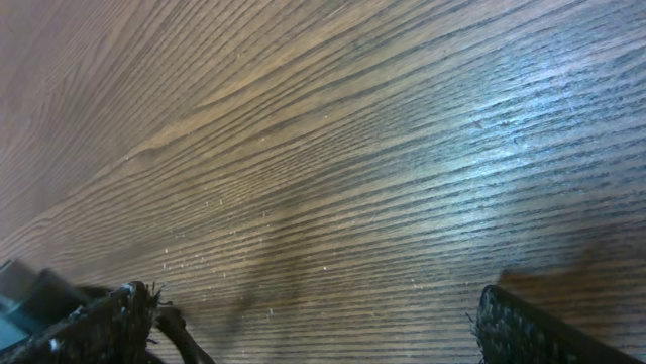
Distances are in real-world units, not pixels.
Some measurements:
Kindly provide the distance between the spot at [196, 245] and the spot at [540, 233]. 0.183 m
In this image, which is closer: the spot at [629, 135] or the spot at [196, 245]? The spot at [629, 135]
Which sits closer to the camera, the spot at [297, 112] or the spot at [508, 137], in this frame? The spot at [508, 137]
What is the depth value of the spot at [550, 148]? 0.110 m
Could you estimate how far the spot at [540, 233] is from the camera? 0.110 m
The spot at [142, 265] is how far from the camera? 0.240 m
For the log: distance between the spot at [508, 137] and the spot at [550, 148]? 0.013 m
